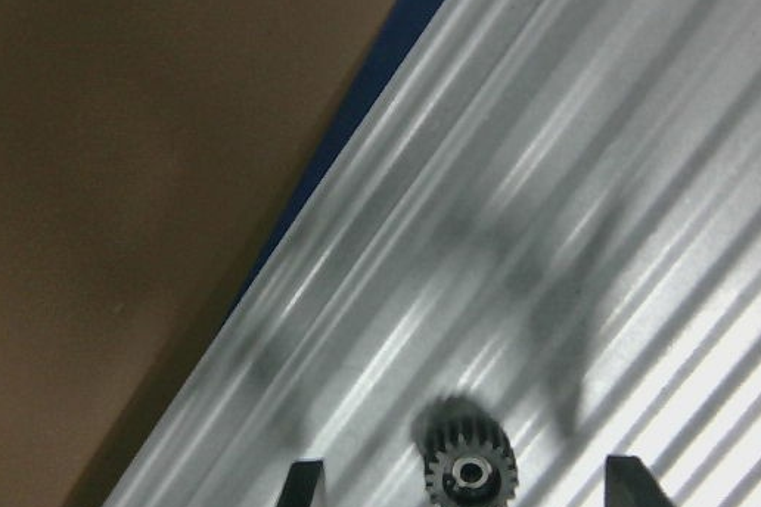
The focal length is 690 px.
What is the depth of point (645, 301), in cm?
16.0
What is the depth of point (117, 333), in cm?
16.5
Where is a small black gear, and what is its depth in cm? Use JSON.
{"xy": [471, 469], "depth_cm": 15.9}
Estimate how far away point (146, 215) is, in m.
0.16
